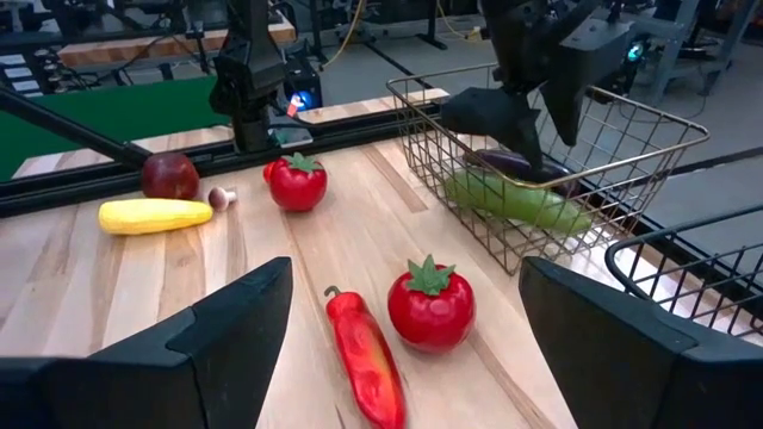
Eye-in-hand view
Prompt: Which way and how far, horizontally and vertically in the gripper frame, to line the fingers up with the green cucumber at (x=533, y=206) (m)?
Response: Right: 0.150 meters / down: 0.082 meters

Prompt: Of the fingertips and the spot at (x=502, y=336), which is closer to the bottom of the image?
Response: The spot at (x=502, y=336)

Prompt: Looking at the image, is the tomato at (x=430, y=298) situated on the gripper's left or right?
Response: Right

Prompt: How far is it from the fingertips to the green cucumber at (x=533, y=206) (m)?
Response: About 0.332 meters

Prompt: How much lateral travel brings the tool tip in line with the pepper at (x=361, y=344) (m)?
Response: Left: 0.023 meters

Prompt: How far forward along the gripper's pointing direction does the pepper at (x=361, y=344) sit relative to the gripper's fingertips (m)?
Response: About 0.138 meters

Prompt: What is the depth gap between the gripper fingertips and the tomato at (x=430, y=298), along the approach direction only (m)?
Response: About 0.150 meters

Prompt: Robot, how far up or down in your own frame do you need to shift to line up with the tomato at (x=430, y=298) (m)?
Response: Down: 0.105 meters

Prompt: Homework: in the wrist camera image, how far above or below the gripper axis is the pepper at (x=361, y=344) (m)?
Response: Down: 0.138 meters

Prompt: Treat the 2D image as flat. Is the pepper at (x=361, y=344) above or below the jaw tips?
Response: Below

